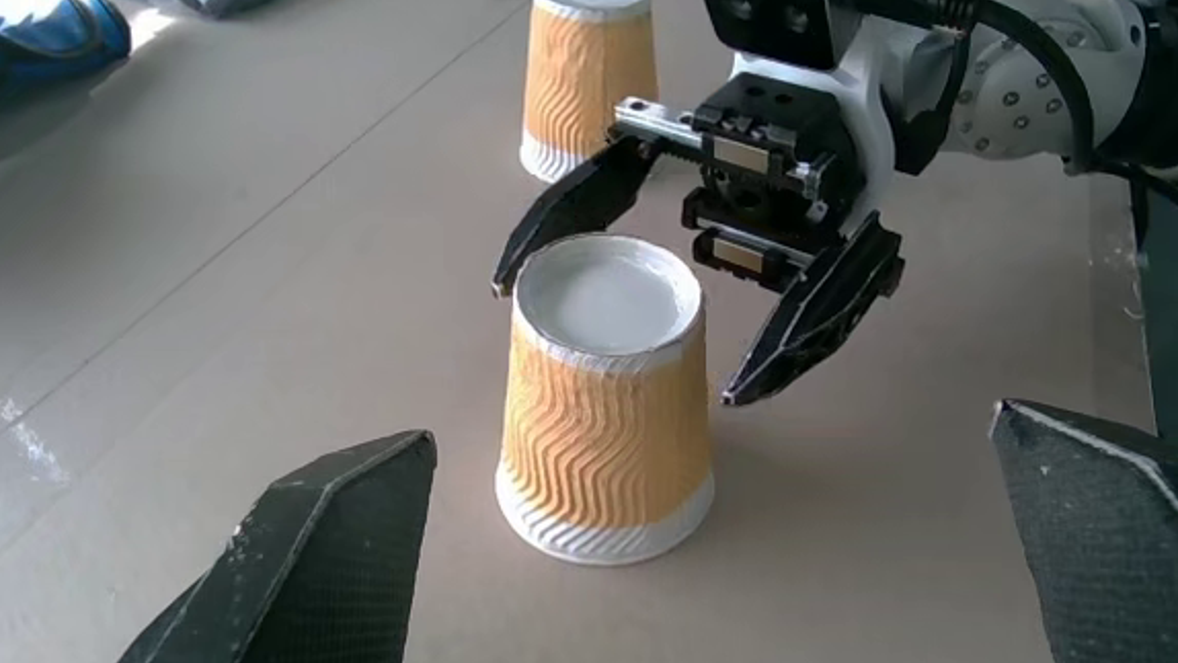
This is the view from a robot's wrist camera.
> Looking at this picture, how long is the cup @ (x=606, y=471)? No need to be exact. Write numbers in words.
eleven centimetres
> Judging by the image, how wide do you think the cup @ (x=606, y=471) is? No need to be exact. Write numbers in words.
six centimetres
